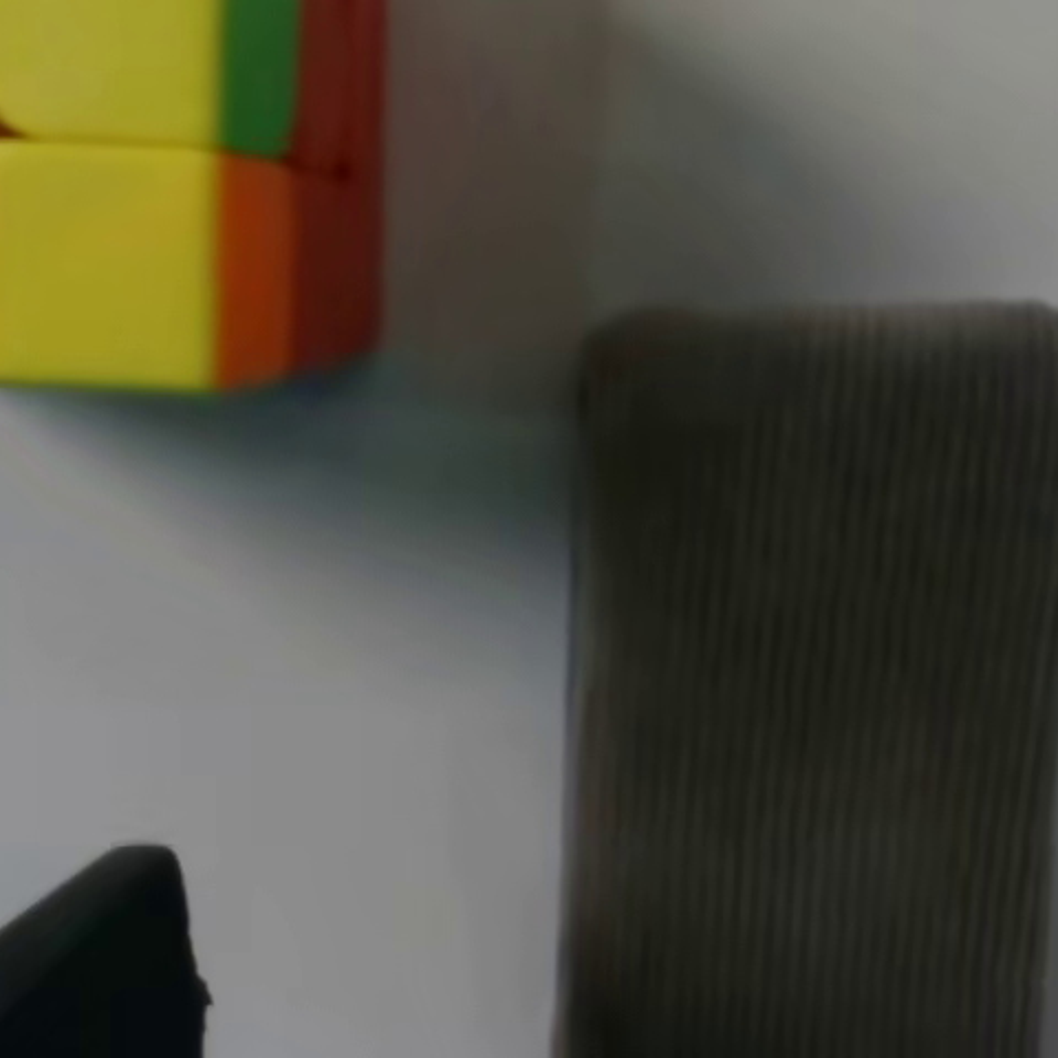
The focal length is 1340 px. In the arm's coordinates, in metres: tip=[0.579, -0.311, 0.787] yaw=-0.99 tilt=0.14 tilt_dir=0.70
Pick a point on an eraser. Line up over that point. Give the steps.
Eraser: at (829, 664)
Where the gripper would land: (694, 691)
Error right in the image ≈ 0.016 m
Error up in the image ≈ 0.004 m
Image right, in the arm's axes = (cos(yaw), sin(yaw)) = (cos(-0.99), sin(-0.99)) = (0.549, -0.836)
Image up, in the arm's axes = (-sin(yaw), cos(yaw)) = (0.836, 0.549)
Move = error right * image right + error up * image up = 0.016 * (0.549, -0.836) + 0.004 * (0.836, 0.549) = (0.012, -0.011) m
Goal = tip + move = (0.579, -0.311) + (0.012, -0.011) = (0.591, -0.322) m
Distance to move = sqrt(0.012^2 + (-0.011)^2) = 0.016 m
Lined up before moving (within 0.02 m)? 0.016 < 0.02, so yes
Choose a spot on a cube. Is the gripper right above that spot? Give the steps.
Cube: at (170, 186)
Where the gripper would land: (694, 691)
Error right in the image ≈ -0.045 m
Error up in the image ≈ 0.058 m
Image right, in the arm's axes = (cos(yaw), sin(yaw)) = (cos(-0.99), sin(-0.99)) = (0.549, -0.836)
Image up, in the arm's axes = (-sin(yaw), cos(yaw)) = (0.836, 0.549)
Move = error right * image right + error up * image up = -0.045 * (0.549, -0.836) + 0.058 * (0.836, 0.549) = (0.024, 0.069) m
Goal = tip + move = (0.579, -0.311) + (0.024, 0.069) = (0.603, -0.242) m
Distance to move = sqrt(0.024^2 + 0.069^2) = 0.073 m
Lined up (within 0.02 m)? 0.073 >= 0.02, so no
